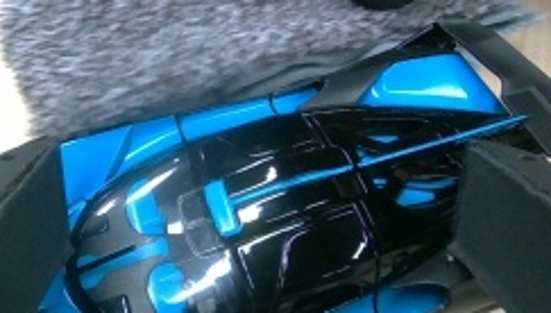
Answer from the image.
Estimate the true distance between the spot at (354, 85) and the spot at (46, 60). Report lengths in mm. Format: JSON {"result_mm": 76}
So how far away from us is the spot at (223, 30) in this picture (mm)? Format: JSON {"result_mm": 129}
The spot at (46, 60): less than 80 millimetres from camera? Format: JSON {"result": false}
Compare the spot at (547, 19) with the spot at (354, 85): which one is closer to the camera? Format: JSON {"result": "spot at (354, 85)"}
